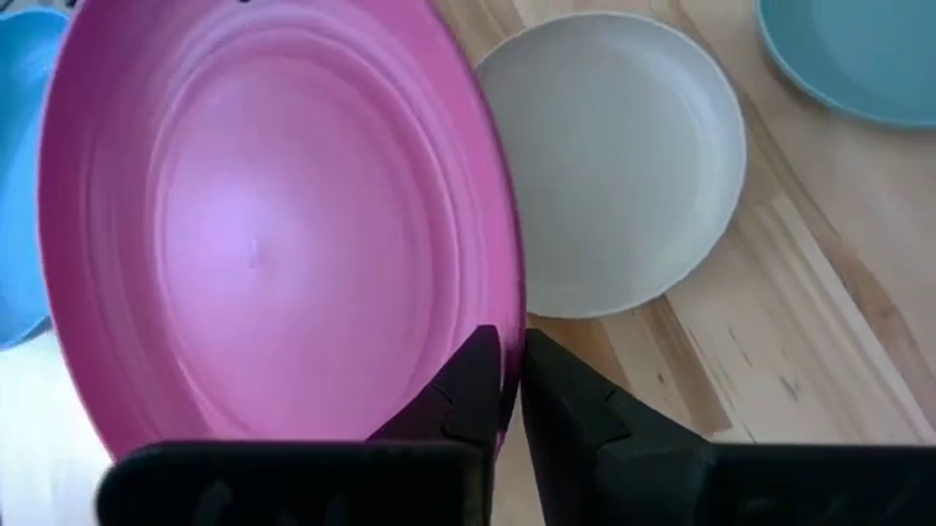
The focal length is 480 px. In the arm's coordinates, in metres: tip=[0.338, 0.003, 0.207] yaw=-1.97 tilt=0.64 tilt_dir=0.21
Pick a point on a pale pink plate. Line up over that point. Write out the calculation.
Pale pink plate: at (278, 221)
Going straight down, the gripper lands at: (620, 347)
Offset right in the image ≈ -0.072 m
Offset up in the image ≈ 0.037 m
Image right, in the arm's axes = (cos(yaw), sin(yaw)) = (cos(-1.97), sin(-1.97)) = (-0.389, -0.921)
Image up, in the arm's axes = (-sin(yaw), cos(yaw)) = (0.921, -0.389)
Move = offset right × image right + offset up × image up = -0.072 × (-0.389, -0.921) + 0.037 × (0.921, -0.389) = (0.062, 0.052) m
Goal = tip + move = (0.338, 0.003) + (0.062, 0.052) = (0.400, 0.055) m
Distance to move = √(0.062² + 0.052²) = 0.081 m
Lined up to begin with (within 0.02 m)? 0.081 ≥ 0.02, so no
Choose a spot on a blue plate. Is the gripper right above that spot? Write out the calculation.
Blue plate: at (853, 46)
Going straight down, the gripper lands at: (620, 347)
Offset right in the image ≈ 0.141 m
Offset up in the image ≈ 0.175 m
Image right, in the arm's axes = (cos(yaw), sin(yaw)) = (cos(-1.97), sin(-1.97)) = (-0.389, -0.921)
Image up, in the arm's axes = (-sin(yaw), cos(yaw)) = (0.921, -0.389)
Move = offset right × image right + offset up × image up = 0.141 × (-0.389, -0.921) + 0.175 × (0.921, -0.389) = (0.106, -0.198) m
Goal = tip + move = (0.338, 0.003) + (0.106, -0.198) = (0.444, -0.195) m
Distance to move = √(0.106² + (-0.198)²) = 0.225 m
Lined up (within 0.02 m)? 0.225 ≥ 0.02, so no
